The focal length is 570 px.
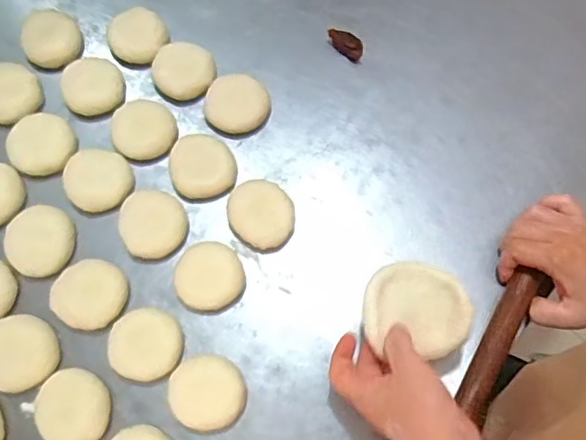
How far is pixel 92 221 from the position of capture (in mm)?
584

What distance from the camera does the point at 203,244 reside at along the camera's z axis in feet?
1.840

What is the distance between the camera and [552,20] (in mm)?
661

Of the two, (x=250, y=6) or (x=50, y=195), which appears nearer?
(x=50, y=195)

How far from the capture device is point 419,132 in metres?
0.616

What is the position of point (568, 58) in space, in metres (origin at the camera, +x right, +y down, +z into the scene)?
(0.315, -0.184, 0.646)

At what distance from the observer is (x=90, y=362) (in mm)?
545

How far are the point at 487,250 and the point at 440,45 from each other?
246 mm

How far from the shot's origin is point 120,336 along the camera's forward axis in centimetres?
53.1

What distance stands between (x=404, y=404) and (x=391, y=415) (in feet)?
0.041

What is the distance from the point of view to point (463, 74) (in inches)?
25.14

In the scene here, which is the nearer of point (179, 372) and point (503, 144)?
point (179, 372)

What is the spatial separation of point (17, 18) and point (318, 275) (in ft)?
1.597

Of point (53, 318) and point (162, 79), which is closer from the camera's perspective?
point (53, 318)

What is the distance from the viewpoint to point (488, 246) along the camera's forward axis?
1.891ft

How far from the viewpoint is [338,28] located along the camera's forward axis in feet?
2.142

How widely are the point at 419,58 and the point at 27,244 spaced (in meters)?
0.465

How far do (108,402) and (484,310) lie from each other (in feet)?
1.218

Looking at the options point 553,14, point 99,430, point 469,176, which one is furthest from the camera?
point 553,14

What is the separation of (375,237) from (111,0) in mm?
430

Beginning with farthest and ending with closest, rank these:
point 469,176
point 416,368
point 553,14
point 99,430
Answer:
point 553,14 > point 469,176 > point 99,430 > point 416,368

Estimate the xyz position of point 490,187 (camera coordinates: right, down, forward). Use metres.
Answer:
(0.207, -0.034, 0.596)

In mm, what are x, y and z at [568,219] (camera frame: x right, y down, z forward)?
(261, 0, 536)
